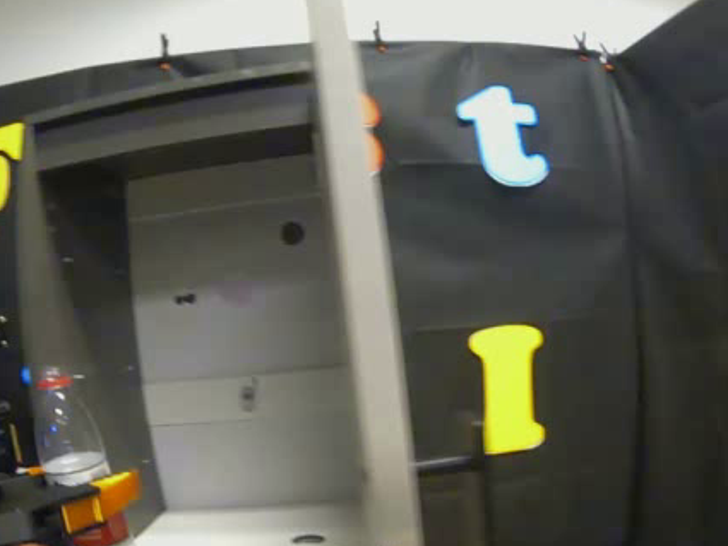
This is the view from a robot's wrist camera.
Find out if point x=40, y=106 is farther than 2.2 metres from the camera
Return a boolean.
false
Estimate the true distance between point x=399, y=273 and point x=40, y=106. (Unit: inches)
Close to 34.3 inches.
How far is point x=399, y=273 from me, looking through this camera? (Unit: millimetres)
Approximately 1084 millimetres.
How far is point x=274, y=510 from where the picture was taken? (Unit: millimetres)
It's about 696 millimetres away.
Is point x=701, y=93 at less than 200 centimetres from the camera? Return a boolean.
true
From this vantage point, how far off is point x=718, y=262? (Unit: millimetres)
Maybe 940 millimetres.
